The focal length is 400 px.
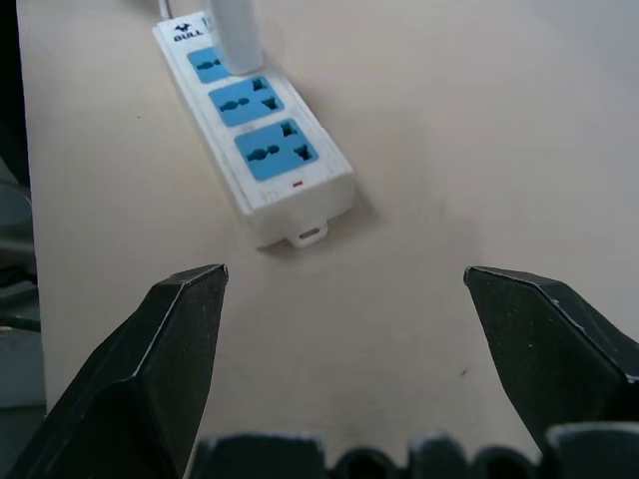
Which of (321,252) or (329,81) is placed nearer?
(321,252)

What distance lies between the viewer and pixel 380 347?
0.531 ft

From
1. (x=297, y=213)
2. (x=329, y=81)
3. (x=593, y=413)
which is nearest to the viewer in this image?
(x=593, y=413)

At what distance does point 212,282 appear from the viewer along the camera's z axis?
92 millimetres

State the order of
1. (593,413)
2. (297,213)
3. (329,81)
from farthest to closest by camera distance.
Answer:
(329,81), (297,213), (593,413)

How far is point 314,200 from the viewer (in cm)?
19.0

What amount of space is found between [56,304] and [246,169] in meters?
0.111

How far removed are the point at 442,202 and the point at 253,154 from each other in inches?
4.16

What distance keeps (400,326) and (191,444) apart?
0.373 feet

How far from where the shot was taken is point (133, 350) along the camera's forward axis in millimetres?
61

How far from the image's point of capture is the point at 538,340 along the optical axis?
0.242ft

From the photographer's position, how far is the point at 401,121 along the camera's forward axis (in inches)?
9.99

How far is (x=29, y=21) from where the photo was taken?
316 millimetres

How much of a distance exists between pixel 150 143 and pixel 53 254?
8.5 cm

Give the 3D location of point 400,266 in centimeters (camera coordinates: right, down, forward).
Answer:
(4.2, 1.4, 19.3)

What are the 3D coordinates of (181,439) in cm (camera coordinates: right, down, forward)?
(-2.3, 3.5, 6.9)

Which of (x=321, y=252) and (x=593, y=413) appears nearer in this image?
(x=593, y=413)

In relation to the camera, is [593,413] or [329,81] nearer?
[593,413]

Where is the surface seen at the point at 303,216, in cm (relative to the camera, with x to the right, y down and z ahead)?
(-0.6, -1.1, 19.5)

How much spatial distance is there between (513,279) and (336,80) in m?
0.229

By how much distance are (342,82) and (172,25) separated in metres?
0.118

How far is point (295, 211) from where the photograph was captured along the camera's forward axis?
18.9 cm

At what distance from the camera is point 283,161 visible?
19.1cm
